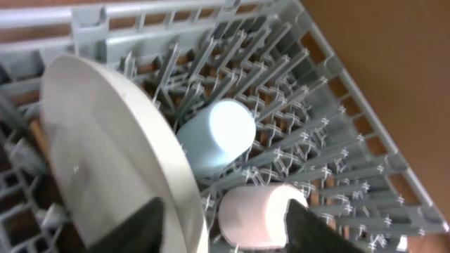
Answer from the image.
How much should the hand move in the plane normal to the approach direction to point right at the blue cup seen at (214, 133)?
left by 0.9 cm, down by 2.7 cm

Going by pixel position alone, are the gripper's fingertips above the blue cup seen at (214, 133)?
no

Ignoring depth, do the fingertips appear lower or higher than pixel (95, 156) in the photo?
lower

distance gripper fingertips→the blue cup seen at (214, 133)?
about 12.8 cm

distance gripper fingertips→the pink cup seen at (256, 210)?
about 14.1 cm

